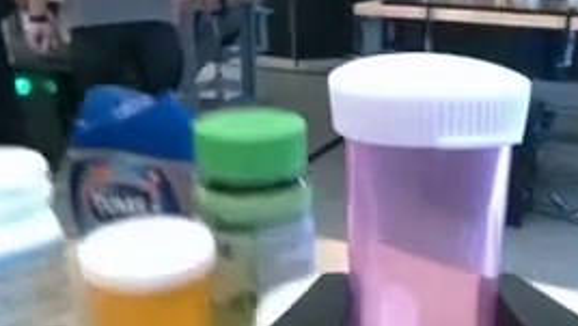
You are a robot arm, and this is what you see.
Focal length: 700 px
what is distance of point <307, 80> to the camera
(Unit: cm) Roughly is fine. Don't use digits.

four hundred ninety-six centimetres

Which is nearer to us in this shot, point <570, 152> or the white cap at <428, 104>?

the white cap at <428, 104>

Quick one: point <238, 266> or point <292, 18>, which is farther out from the camera?

point <292, 18>

camera to point <492, 154> distance pls
(Unit: cm) Roughly is fine. Don't use digits.

nine centimetres

Looking at this photo, what's the depth of point <331, 14>? (Unit: cm) Roughly is fine. Don't use digits.

four hundred ninety centimetres

What's the camera depth reading for point <523, 253>? (Unit: cm) Roughly is fine. Don't use digits.

two hundred forty-seven centimetres

